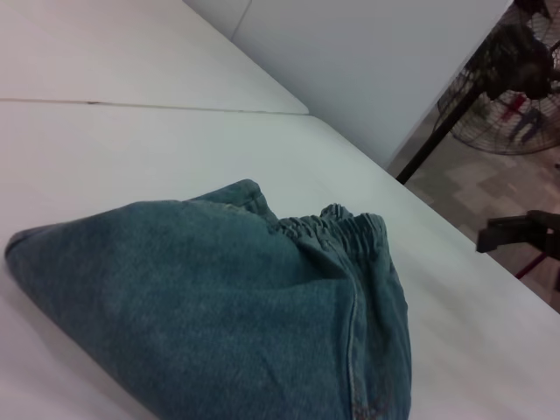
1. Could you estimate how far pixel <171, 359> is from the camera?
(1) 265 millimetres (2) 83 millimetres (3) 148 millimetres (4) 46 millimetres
(1) 265 millimetres
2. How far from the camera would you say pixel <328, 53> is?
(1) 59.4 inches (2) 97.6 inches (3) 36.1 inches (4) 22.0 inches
(3) 36.1 inches
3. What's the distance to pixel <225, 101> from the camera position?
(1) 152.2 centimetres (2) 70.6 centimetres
(2) 70.6 centimetres
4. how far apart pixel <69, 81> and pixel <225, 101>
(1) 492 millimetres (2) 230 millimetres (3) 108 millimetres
(2) 230 millimetres
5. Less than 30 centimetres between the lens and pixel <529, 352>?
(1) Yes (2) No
(2) No
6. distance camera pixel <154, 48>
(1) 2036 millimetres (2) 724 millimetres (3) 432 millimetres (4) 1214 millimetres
(2) 724 millimetres
